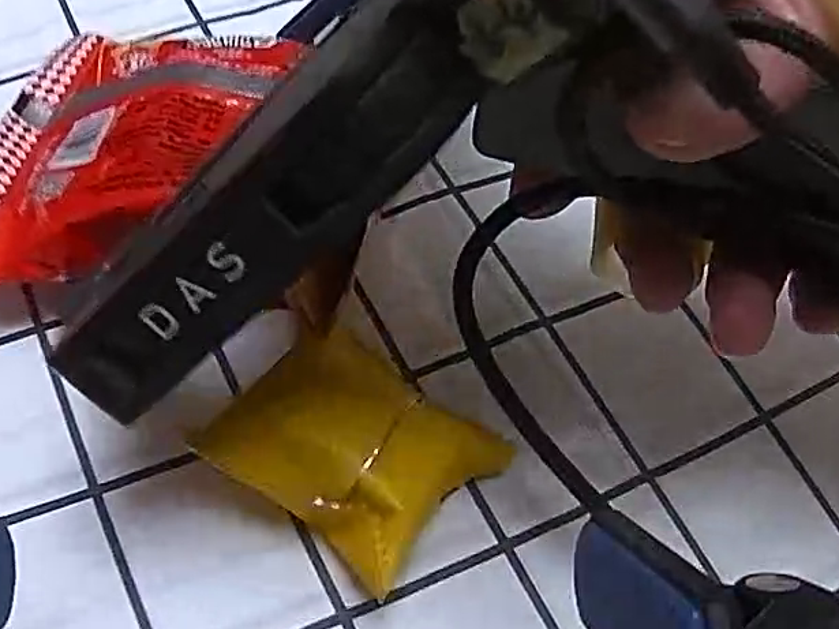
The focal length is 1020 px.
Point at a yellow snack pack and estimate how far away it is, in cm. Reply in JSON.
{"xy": [333, 435], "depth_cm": 20.8}
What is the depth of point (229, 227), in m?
0.16
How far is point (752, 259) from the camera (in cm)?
17.5
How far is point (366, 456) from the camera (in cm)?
20.6
